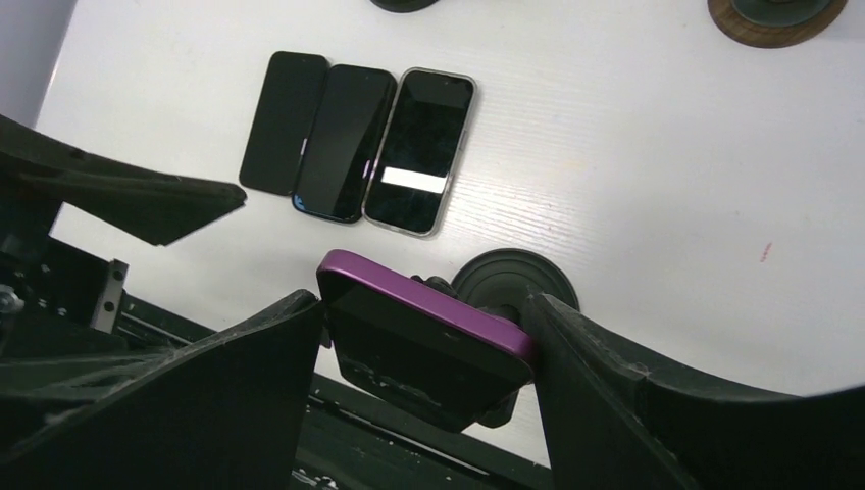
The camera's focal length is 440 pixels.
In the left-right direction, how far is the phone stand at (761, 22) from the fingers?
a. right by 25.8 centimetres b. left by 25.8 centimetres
a

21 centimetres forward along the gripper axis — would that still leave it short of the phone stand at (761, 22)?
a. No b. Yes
b

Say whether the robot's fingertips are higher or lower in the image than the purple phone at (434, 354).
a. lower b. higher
b

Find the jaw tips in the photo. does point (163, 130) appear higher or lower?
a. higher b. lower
a

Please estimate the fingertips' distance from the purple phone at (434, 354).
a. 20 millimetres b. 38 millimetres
a

